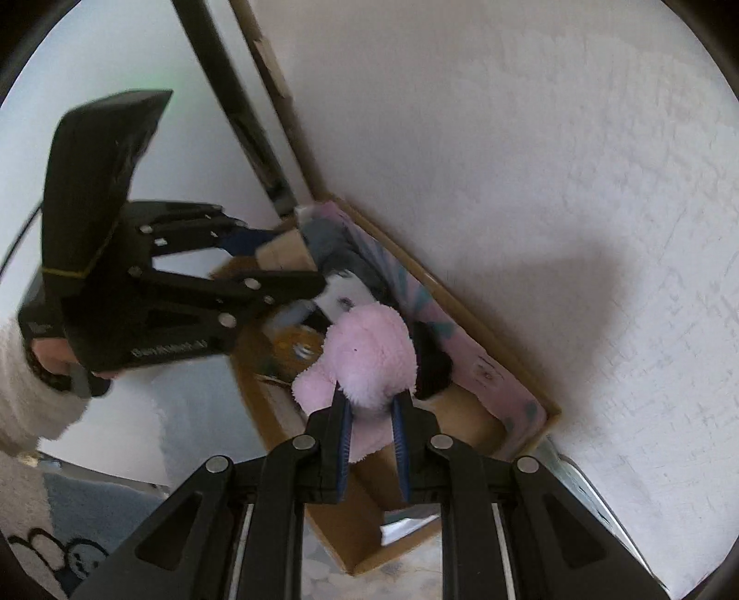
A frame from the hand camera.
* **camera range to point (217, 473):** 0.06 meters
* **3D dist point (439, 337) to point (364, 140):** 0.18 meters
* **point (279, 111) / point (388, 275) distance:** 0.25 meters
* **depth separation point (364, 140) to point (388, 275):** 0.06 meters
* **depth of point (279, 111):** 0.27 meters
* **Euclidean point (210, 381)–point (217, 473):** 0.33 meters
* **point (439, 337) distance from viewpoint:** 0.23 meters
